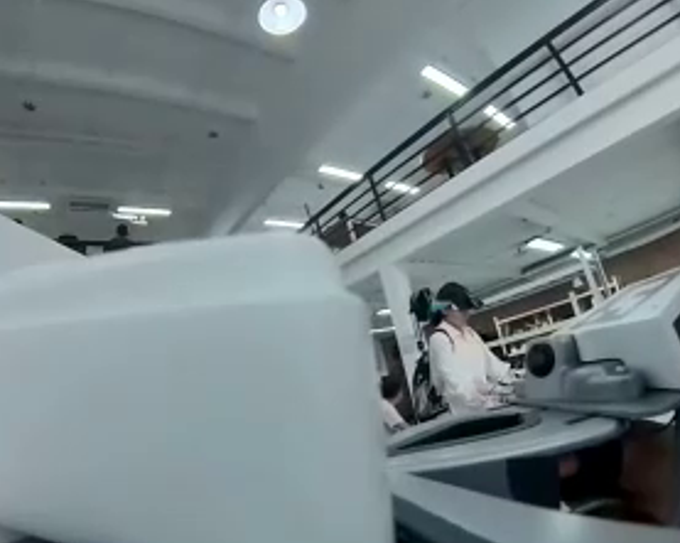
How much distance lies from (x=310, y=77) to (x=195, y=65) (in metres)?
1.805

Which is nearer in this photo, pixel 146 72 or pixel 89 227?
pixel 146 72

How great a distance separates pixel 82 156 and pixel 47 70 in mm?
1808

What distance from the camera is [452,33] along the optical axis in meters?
5.222

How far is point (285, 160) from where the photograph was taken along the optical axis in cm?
714.8

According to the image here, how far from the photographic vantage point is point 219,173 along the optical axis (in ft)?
23.413

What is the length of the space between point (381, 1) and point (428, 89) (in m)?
1.974

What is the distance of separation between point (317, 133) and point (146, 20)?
11.429ft

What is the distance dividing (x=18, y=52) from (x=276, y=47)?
11.977ft

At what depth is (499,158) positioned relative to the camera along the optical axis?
3.240 meters

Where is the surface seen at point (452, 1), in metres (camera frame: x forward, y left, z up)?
(4.702, -1.666, 3.956)

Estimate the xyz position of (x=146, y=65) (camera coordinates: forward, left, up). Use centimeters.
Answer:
(465.4, 277.5, 304.5)

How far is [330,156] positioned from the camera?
732.5 cm

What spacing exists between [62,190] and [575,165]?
8090 millimetres

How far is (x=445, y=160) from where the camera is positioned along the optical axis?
4225mm

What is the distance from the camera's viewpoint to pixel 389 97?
20.529ft

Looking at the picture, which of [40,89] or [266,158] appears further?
[266,158]

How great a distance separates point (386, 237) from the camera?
167.48 inches

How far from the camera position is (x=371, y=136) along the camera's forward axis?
7072 mm

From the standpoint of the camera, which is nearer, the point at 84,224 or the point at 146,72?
the point at 146,72

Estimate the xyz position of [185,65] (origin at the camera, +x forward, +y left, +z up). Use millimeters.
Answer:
(4900, 2258, 3100)
